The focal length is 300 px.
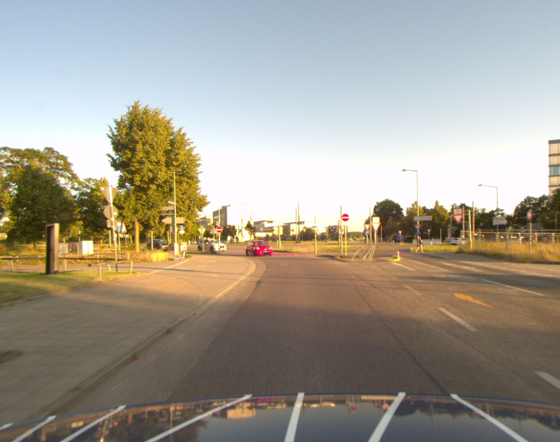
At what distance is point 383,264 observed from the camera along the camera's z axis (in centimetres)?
1738

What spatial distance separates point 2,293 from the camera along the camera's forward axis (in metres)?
8.58

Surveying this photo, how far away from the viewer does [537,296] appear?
23.9 ft

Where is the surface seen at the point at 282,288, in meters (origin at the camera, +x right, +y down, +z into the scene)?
(0.13, 2.22, 9.65)

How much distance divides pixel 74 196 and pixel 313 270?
43.6 metres

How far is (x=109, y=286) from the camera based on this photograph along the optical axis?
34.0 ft

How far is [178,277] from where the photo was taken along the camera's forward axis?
12920 mm

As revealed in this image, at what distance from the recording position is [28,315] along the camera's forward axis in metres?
6.57

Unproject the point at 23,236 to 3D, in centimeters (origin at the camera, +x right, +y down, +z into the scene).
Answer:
(-2655, 181, 3315)

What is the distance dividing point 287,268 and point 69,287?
9.33 metres

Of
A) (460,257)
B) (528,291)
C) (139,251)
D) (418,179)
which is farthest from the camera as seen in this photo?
(418,179)

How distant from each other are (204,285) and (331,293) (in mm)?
4716

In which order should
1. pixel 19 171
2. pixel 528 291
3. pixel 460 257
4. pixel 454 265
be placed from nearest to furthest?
pixel 528 291, pixel 454 265, pixel 460 257, pixel 19 171

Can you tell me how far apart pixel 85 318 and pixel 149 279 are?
6037 mm

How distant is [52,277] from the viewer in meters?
12.1

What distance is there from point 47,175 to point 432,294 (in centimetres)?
4178

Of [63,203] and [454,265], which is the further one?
[63,203]

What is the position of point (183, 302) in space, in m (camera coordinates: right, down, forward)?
(-2.48, 2.15, 7.82)

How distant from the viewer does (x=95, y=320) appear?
6.14 m

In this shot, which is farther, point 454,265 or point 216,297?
point 454,265

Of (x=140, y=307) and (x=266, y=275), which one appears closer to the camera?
(x=140, y=307)

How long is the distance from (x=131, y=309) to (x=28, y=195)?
35.4m

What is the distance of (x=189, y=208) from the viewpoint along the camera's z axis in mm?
38252
